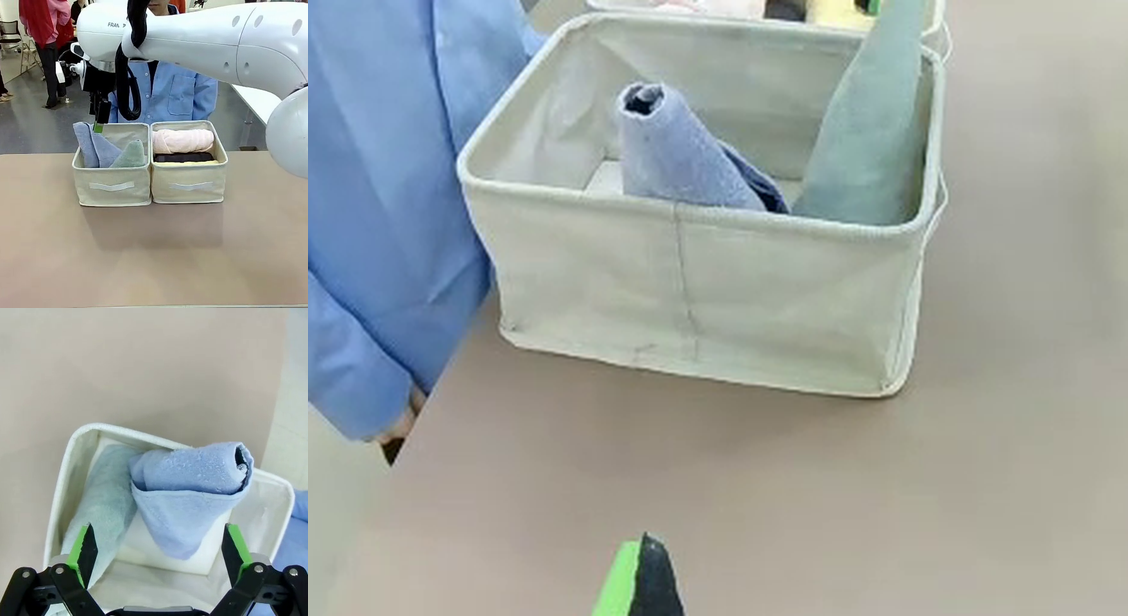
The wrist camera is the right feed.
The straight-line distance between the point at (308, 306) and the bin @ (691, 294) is 14 inches.
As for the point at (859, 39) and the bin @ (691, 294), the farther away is the point at (859, 39).
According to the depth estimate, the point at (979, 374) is 22 inches from the camera.
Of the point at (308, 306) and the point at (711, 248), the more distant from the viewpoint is the point at (308, 306).
